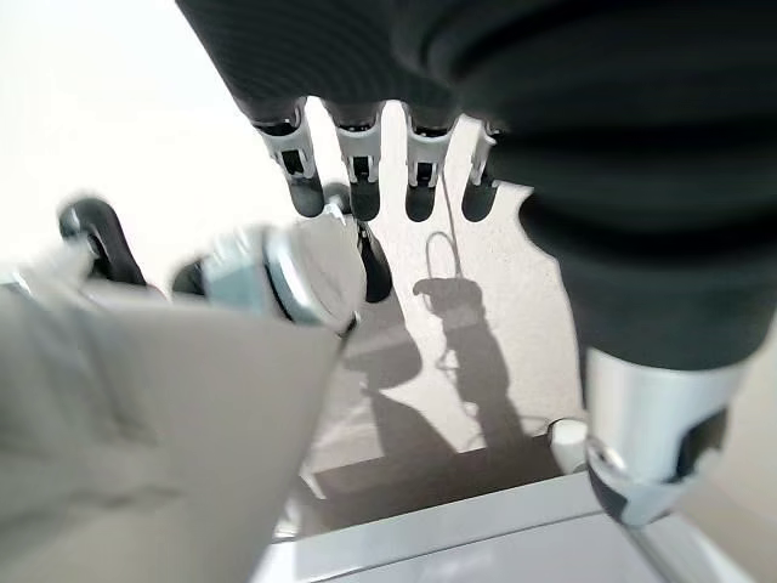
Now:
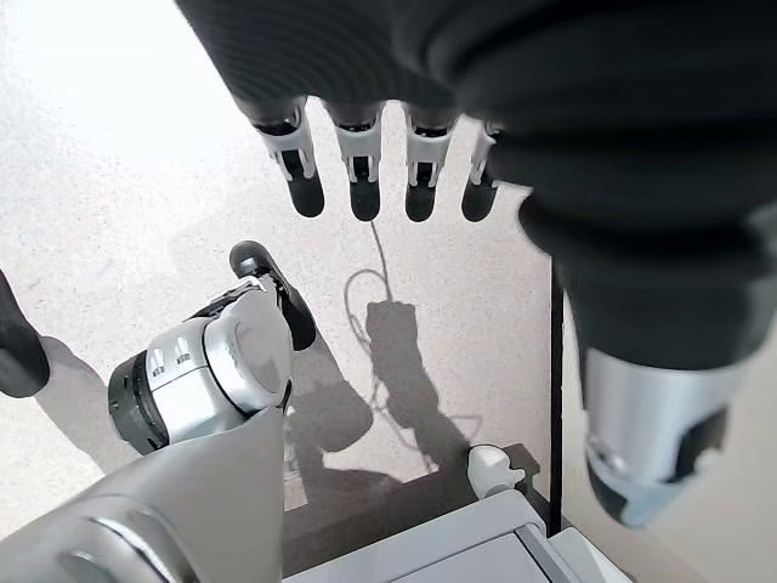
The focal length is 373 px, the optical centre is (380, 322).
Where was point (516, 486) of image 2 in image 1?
hidden
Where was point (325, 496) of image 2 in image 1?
[400, 451]
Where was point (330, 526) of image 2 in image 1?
[404, 481]
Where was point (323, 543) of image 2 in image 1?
[396, 496]
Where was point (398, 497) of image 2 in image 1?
[474, 461]
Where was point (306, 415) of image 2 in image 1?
[382, 372]
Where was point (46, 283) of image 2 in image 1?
[150, 234]
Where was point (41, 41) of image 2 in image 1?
out of view
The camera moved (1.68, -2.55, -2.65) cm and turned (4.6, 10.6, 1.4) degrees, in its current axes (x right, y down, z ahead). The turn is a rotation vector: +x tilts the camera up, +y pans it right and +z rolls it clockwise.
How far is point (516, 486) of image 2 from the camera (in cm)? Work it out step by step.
Same point in image 1: hidden, so can't triangulate
Depth ≈ 80.1 cm
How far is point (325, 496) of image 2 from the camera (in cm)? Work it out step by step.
Same point in image 1: (400, 451)
Lens distortion: small
Corrected for the turn = (400, 451) rotated by (-4.6, -10.6, -1.4) degrees = (334, 487)
Parallax in x = 334 - 325 = 9 px, too small to triangulate
Depth ≈ 73.3 cm
